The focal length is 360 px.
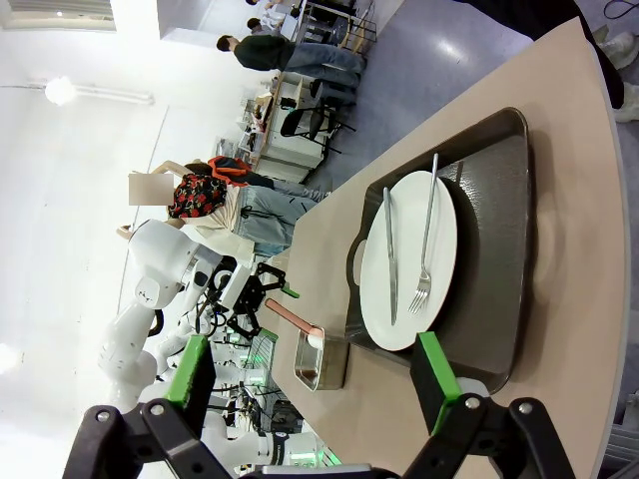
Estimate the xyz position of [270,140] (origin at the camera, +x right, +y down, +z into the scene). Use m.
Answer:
(-0.573, -1.202, 3.962)

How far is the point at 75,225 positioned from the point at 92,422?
14.834ft

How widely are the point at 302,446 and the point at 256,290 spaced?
66.8 centimetres

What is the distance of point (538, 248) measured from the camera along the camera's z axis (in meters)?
0.300

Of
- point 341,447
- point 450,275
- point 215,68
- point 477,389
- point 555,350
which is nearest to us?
point 477,389

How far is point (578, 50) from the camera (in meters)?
0.259

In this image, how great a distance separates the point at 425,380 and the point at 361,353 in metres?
0.507

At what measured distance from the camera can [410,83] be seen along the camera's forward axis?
2300 mm

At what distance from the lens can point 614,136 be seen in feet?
0.738

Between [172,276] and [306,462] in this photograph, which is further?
[306,462]

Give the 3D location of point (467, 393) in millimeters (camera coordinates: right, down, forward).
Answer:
(49, 50, 108)

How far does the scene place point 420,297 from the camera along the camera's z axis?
453 millimetres

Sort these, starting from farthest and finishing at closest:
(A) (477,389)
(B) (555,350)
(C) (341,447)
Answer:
(C) (341,447), (B) (555,350), (A) (477,389)

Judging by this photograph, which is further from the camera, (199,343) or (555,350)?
(555,350)

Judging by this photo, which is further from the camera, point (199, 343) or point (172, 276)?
point (172, 276)

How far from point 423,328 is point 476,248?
0.388 feet

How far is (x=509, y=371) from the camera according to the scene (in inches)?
11.00

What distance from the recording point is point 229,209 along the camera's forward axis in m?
2.011

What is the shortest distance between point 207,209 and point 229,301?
138.7 cm

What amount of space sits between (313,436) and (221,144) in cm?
386.7

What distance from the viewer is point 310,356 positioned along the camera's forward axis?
2.636ft

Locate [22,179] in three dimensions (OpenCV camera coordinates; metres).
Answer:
(-3.682, -0.830, 3.329)

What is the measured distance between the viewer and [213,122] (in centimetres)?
424.5
